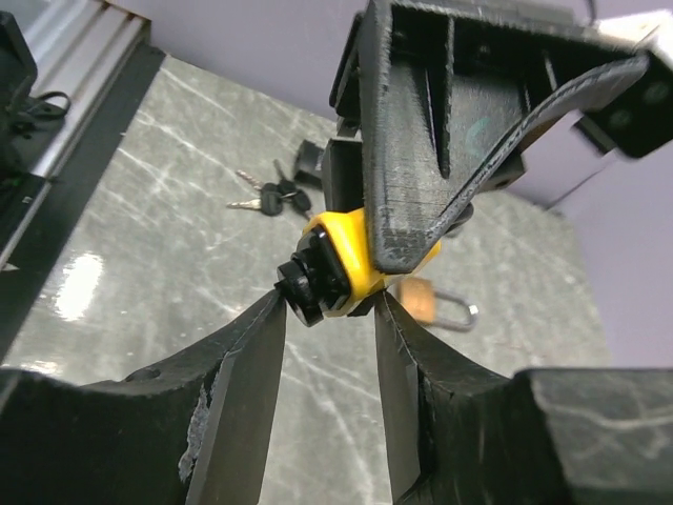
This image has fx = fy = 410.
Which of the two, the spot at pixel (x=228, y=408) or the brass padlock near (x=431, y=300), is further from the camera?
brass padlock near (x=431, y=300)

Depth estimate for the spot at pixel (x=588, y=195), please. Give it in mm.
724

farther from camera: the black key near (x=271, y=200) than the spot at pixel (x=569, y=324)? Answer yes or no.
No

